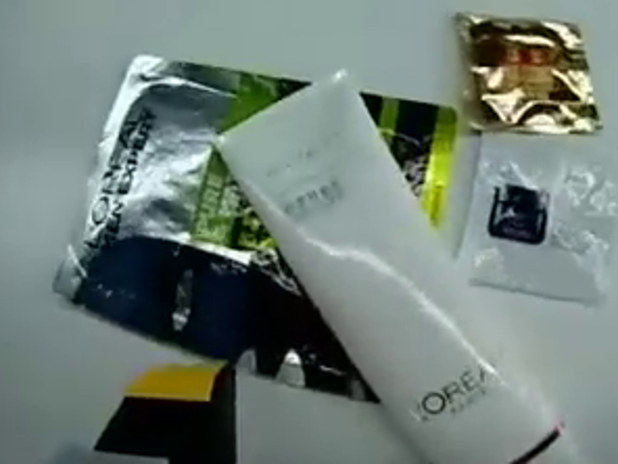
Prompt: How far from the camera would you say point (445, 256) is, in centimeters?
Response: 15.0 centimeters

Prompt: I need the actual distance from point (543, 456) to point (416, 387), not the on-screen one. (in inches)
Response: 2.6 inches

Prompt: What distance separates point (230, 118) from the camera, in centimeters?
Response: 18.9 centimeters

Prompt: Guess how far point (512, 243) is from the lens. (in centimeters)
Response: 15.8 centimeters

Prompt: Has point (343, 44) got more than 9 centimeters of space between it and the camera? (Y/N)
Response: Y

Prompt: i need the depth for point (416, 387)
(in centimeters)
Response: 13.4 centimeters

